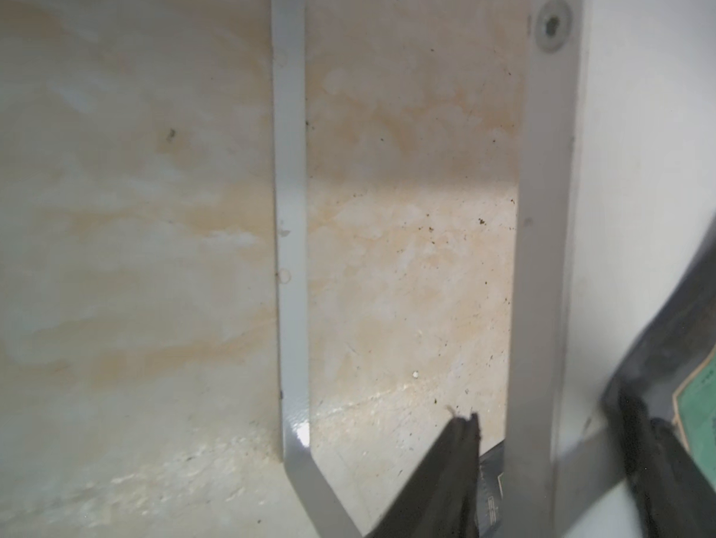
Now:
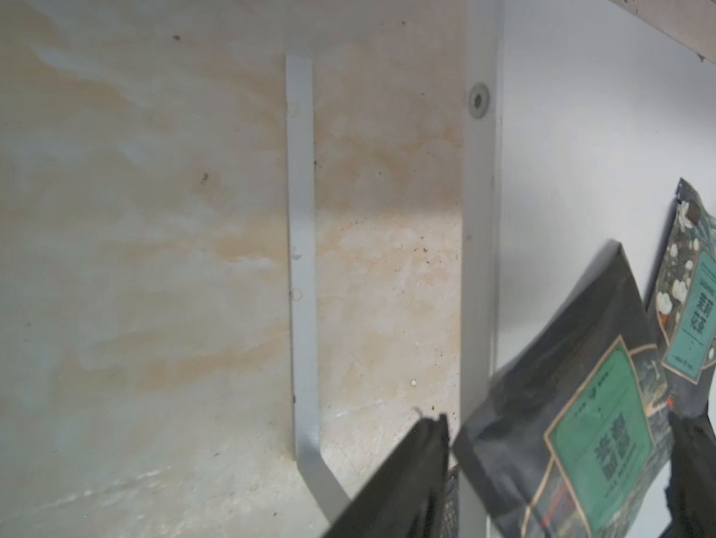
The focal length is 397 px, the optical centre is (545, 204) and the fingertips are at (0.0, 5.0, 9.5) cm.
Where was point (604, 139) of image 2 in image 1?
[687, 100]
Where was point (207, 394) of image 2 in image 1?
[178, 391]
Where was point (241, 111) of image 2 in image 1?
[216, 55]
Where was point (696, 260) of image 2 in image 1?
out of view
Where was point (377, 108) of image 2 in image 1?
[380, 63]
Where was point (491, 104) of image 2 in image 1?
[574, 30]
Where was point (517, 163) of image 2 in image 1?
[601, 118]
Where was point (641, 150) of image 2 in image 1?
out of view
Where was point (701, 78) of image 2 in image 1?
out of view
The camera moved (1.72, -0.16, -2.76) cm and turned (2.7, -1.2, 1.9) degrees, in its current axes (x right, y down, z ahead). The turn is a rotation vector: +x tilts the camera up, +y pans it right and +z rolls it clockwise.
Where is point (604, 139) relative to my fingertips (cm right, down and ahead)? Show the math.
Match in image 1: (687, 100)
Lens distortion: small
Without the rotation = (687, 100) rotated by (-2.7, 1.2, -1.9) degrees = (692, 114)
Disparity in x = 692 − 604 = 88 px
Pixels from centre = 692 − 545 = 147 px
Depth = (focal length × move right − pixels from centre × move ahead) ÷ disparity = (397 × 1.72 − 147 × (-2.76)) ÷ 88 = (682.84 − (-405.72)) ÷ 88 = 1088.56 ÷ 88 = 12.4 cm
Right of the camera = (x − centre x) × depth ÷ focal length = (604 − 545) × 12.4 ÷ 397 = 1.8 cm
Down from the camera = (y − centre y) × depth ÷ focal length = (139 − 204) × 12.4 ÷ 397 = -2.0 cm
Offset = (right, down, depth) − fingertips = (1.8, -2.0, 12.4) − (0.0, 5.0, 9.5) = (1.8, -7.0, 2.9) cm
If I closed now, would that point be between the fingertips? no
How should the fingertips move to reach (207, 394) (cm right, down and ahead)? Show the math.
Match in image 1: (178, 391)
Lens distortion: small
Without the rotation = (178, 391) rotated by (-2.7, 1.2, -1.9) degrees = (191, 423)
Disparity in y = 423 − 394 = 29 px
Pixels from centre = 423 − 204 = 219 px
Depth = (focal length × move down − pixels from centre × move ahead) ÷ disparity = (397 × (-0.16) − 219 × (-2.76)) ÷ 29 = (-63.52 − (-604.44)) ÷ 29 = 540.92 ÷ 29 = 18.7 cm
Right of the camera ≈ -16.0 cm
Down from the camera ≈ 8.3 cm
Offset = (right, down, depth) − fingertips = (-16.0, 8.3, 18.7) − (0.0, 5.0, 9.5) = (-16.0, 3.3, 9.2) cm
If I closed now, would that point be between the fingertips? no
